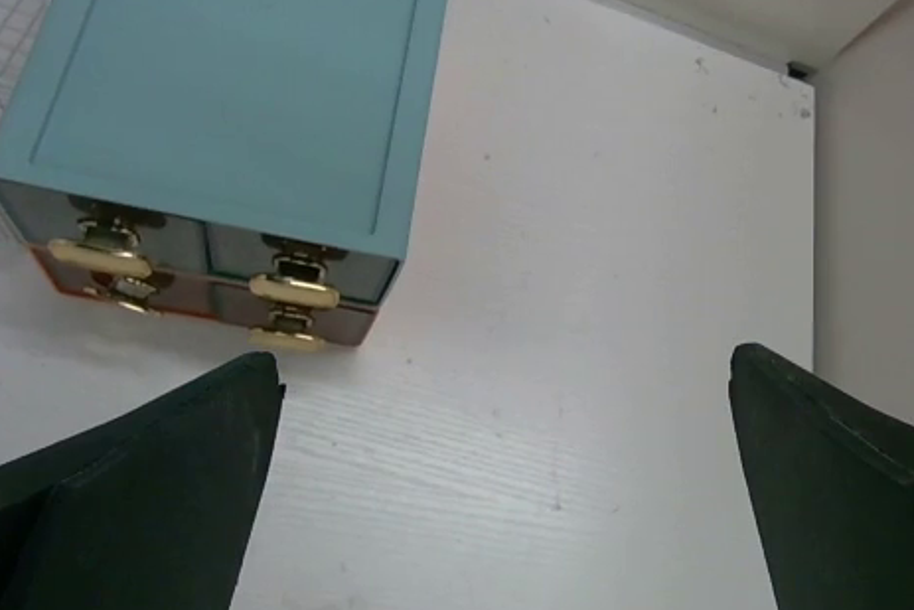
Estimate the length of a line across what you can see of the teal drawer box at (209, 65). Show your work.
Real size ≈ 16.2 cm
Edge pixels: (47, 10), (423, 138)
Apparent size = √((423 - 47)² + (138 - 10)²) = 397 px
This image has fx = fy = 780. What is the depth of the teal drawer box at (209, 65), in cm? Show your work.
Distance from the camera = focal length × real size / apparent size = 780 × 16.2 / 397 = 31.8 cm
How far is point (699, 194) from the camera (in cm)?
58.6
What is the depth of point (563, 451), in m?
0.478
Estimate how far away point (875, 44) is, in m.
0.625
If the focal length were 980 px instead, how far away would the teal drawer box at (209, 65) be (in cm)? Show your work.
Distance from the camera = focal length × real size / apparent size = 980 × 16.2 / 397 = 40.0 cm
